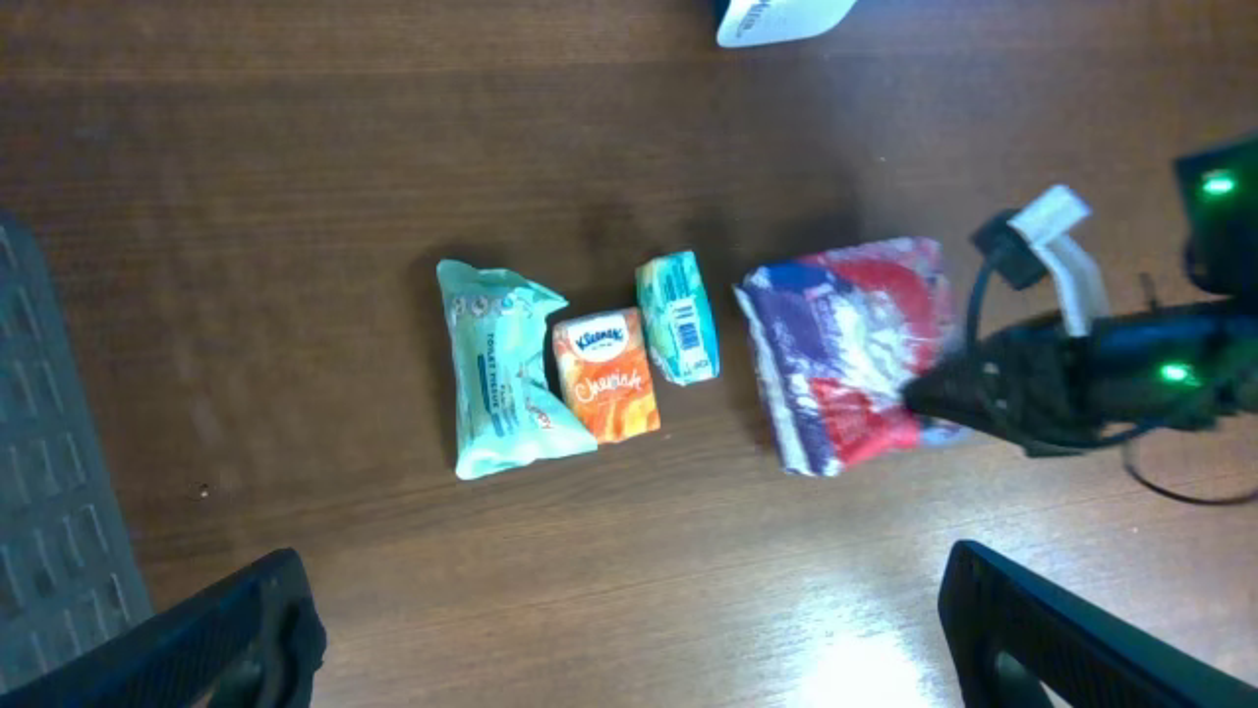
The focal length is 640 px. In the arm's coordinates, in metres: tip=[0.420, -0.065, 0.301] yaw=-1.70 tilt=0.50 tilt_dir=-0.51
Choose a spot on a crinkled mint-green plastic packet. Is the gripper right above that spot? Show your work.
Crinkled mint-green plastic packet: at (521, 429)
Where the gripper would land: (533, 417)
Gap right in the image ≈ -0.006 m
Gap up in the image ≈ -0.007 m
Image right, in the arm's axes = (cos(yaw), sin(yaw)) = (cos(-1.70), sin(-1.70)) = (-0.129, -0.992)
Image up, in the arm's axes = (-sin(yaw), cos(yaw)) = (0.992, -0.129)
Move = gap right × image right + gap up × image up = -0.006 × (-0.129, -0.992) + (-0.007) × (0.992, -0.129) = (-0.006, 0.007) m
Target = tip + move = (0.420, -0.065) + (-0.006, 0.007) = (0.414, -0.058) m
Distance to move = √((-0.006)² + 0.007²) = 0.009 m
Lined up (within 0.02 m)? 0.009 < 0.02, so yes
